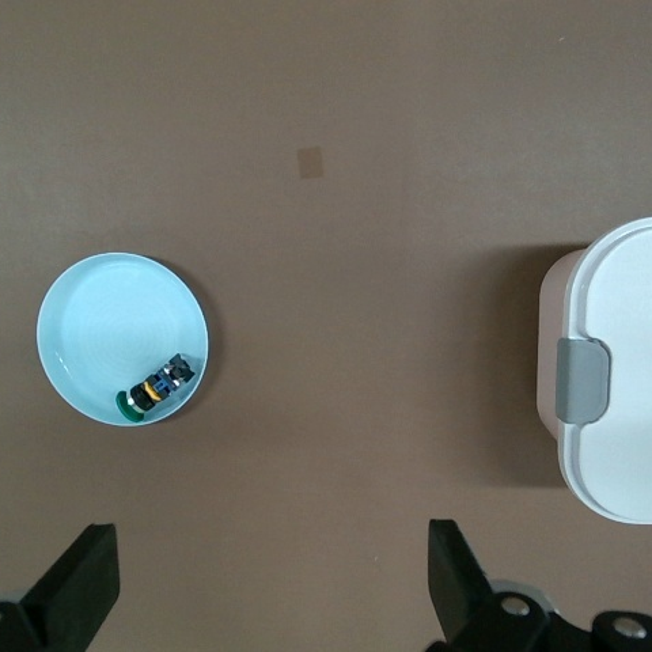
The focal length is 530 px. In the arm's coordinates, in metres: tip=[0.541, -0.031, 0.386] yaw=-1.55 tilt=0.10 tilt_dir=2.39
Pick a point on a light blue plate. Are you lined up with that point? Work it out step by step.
Light blue plate: pixel (117, 315)
Where the gripper would land: (327, 331)
Error right in the picture ≈ -0.223 m
Error up in the picture ≈ 0.019 m
Picture right, in the arm's axes = (cos(yaw), sin(yaw)) = (cos(-1.55), sin(-1.55)) = (0.021, -1.000)
Picture up, in the arm's axes = (-sin(yaw), cos(yaw)) = (1.000, 0.021)
Move = error right × picture right + error up × picture up = -0.223 × (0.021, -1.000) + 0.019 × (1.000, 0.021) = (0.014, 0.223) m
Target = tip + move = (0.541, -0.031) + (0.014, 0.223) = (0.555, 0.192) m
Length of the move = √(0.014² + 0.223²) = 0.223 m
Lined up (within 0.02 m)? 0.223 ≥ 0.02, so no
